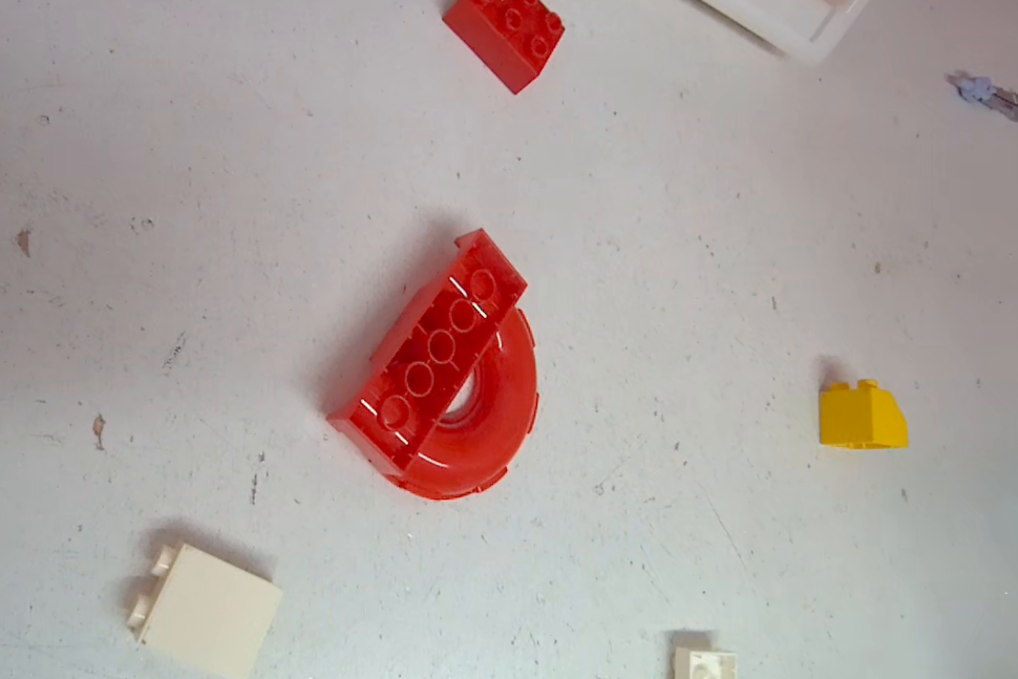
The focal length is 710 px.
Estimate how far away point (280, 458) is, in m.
0.264
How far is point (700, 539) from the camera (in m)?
0.354
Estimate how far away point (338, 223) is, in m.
0.286
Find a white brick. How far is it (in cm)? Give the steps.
Position in the image: (210, 628)
Edge pixels: (142, 584), (265, 639)
Apparent size = √((265 - 142)² + (639 - 584)²) = 135 px
Physical size ≈ 4.4 cm
Depth = focal length · physical size / apparent size = 710 · 4.4 / 135 = 23.1 cm
